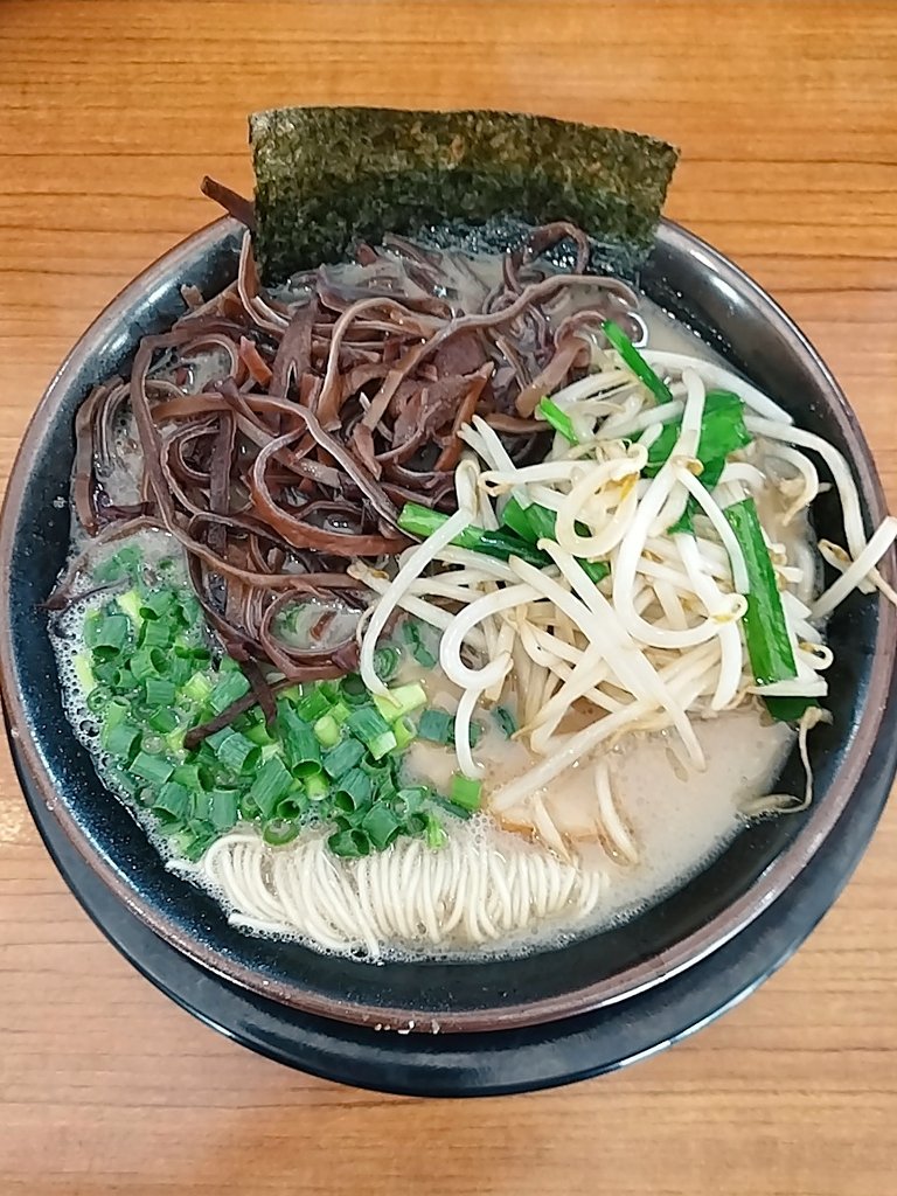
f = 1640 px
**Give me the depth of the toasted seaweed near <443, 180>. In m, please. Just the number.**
0.382

